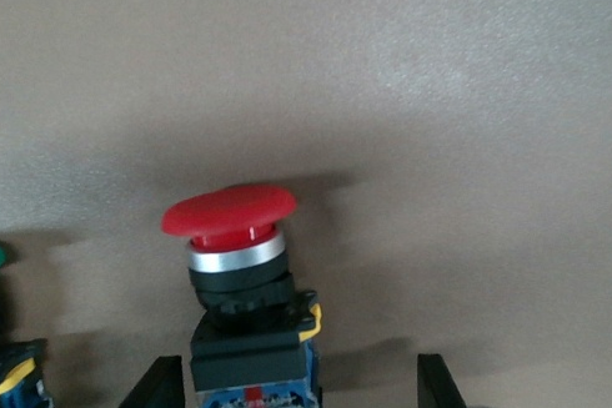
Question: Please give the horizontal and the vertical move that line up the jaws with the red button located at (230, 218). (Unit: millimeters)
Answer: 17 to the left and 56 up

Question: From this vantage point, how far off is the red button located at (230, 218), in millimeters? Leave out the unit.
Answer: 135

